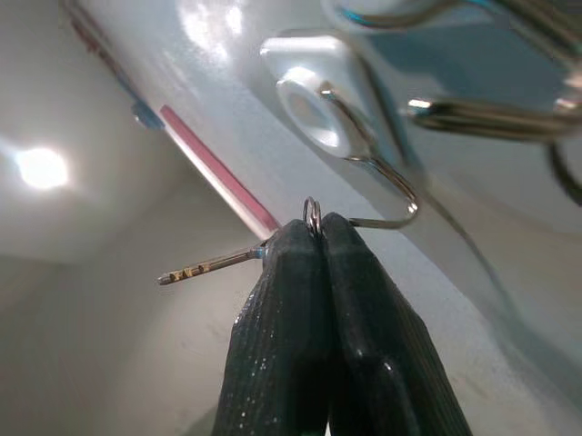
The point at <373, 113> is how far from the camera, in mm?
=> 90 mm
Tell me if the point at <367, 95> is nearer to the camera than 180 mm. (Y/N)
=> Y
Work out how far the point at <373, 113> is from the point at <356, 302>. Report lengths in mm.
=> 49 mm
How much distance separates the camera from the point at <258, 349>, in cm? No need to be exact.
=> 6 cm
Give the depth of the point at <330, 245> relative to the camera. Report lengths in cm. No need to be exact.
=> 8 cm
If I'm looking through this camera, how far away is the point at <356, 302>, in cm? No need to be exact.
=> 6 cm
